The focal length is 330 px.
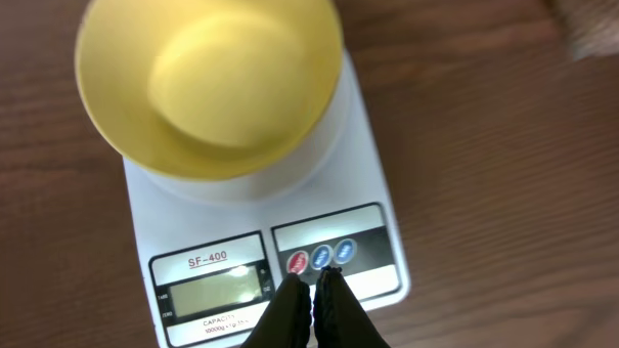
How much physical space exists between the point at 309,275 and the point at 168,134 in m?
0.11

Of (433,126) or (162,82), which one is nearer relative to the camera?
(162,82)

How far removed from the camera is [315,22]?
164 mm

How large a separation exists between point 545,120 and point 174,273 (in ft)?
0.88

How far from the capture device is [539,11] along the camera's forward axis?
247 mm

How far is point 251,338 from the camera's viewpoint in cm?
6.1

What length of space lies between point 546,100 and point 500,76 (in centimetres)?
3.7

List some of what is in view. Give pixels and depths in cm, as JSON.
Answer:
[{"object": "white scale", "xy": [367, 175], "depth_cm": 20.3}, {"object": "pale yellow bowl", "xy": [210, 78], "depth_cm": 19.1}, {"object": "grey display", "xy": [214, 296], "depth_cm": 19.5}]

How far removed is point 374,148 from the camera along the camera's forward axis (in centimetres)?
20.7

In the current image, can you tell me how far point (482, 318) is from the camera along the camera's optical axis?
210 mm

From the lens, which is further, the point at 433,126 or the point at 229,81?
the point at 433,126

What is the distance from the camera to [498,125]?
232 mm

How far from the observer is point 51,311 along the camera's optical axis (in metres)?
0.21

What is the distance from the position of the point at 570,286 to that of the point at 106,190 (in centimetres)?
31.4

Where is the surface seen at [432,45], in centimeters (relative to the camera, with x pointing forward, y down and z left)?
(24.2, -9.4, -9.0)

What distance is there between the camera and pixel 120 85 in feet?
0.54

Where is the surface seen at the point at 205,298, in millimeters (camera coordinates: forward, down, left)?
(194, 73, 61)

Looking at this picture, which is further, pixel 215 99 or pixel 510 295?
pixel 510 295
